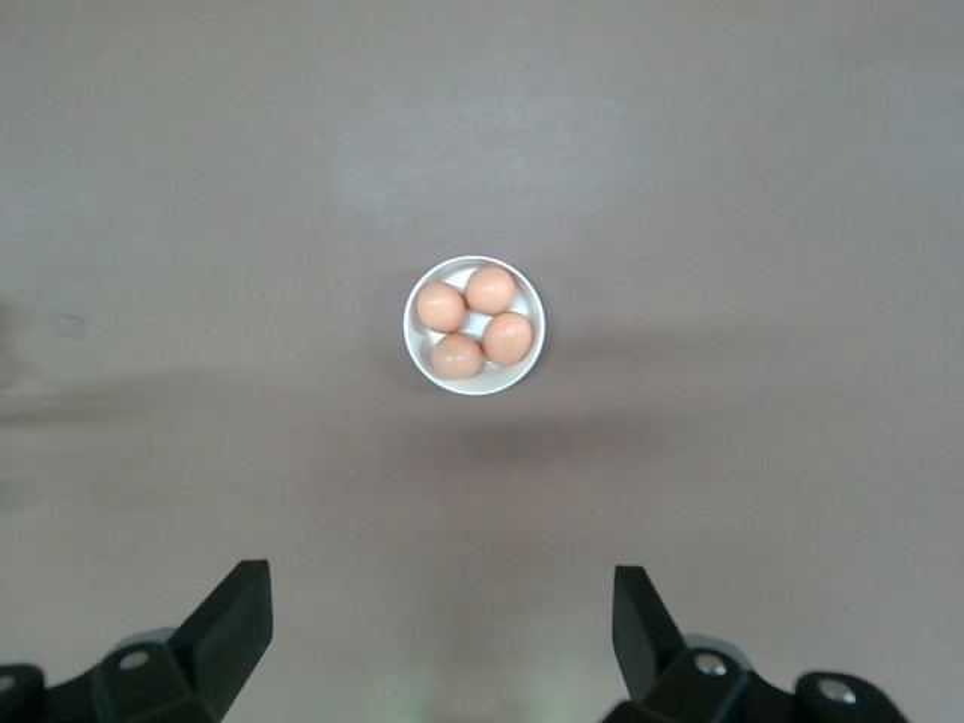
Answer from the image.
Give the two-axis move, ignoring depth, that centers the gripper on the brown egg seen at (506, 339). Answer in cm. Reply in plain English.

Approximately 3.2 centimeters right and 4.2 centimeters up.

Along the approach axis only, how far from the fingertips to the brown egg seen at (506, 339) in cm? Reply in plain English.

Still 33.3 centimeters.

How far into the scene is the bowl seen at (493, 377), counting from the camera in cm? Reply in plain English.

Maybe 51.3 centimeters.

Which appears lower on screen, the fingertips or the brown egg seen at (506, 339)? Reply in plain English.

In the image, the fingertips appear lower than the brown egg seen at (506, 339).

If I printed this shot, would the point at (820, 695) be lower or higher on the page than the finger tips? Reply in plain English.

The point at (820, 695) is lower in the shot.

